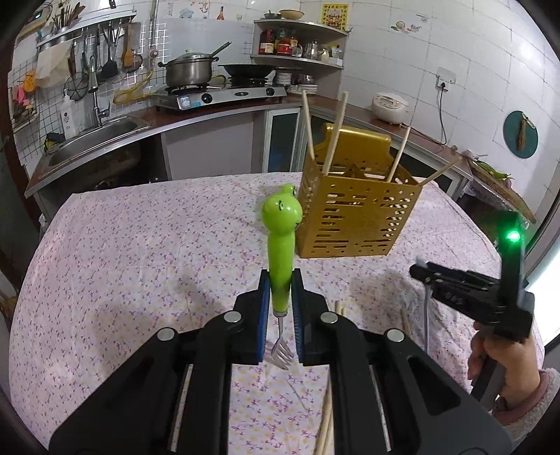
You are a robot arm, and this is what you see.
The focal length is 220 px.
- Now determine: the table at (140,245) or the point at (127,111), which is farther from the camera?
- The point at (127,111).
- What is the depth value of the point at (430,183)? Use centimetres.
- 55.5 cm.
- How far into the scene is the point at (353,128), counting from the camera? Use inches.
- 10.6 in.
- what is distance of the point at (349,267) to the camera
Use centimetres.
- 29.2 cm.
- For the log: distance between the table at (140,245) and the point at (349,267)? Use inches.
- 12.0 in.
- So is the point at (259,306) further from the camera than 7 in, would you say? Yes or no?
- No.
